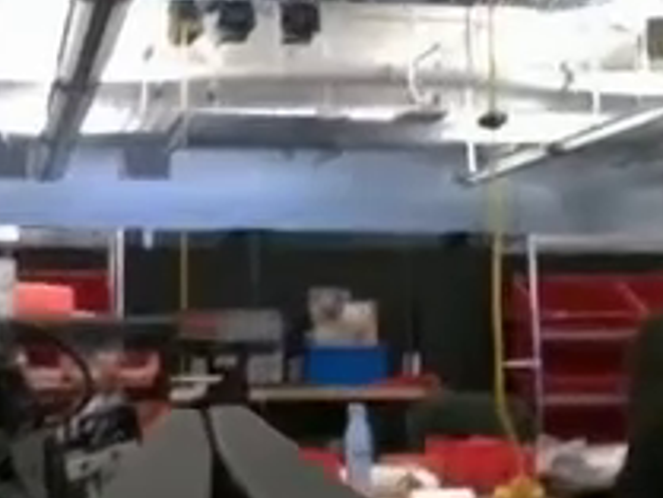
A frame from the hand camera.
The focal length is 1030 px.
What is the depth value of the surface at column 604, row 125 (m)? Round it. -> 4.75 m
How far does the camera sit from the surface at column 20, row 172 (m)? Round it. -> 4.25 m
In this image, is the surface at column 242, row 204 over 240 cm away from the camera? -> Yep
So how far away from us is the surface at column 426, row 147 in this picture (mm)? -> 4700 mm
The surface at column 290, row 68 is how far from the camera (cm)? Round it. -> 443 cm
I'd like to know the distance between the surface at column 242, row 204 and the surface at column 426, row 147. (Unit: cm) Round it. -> 86 cm
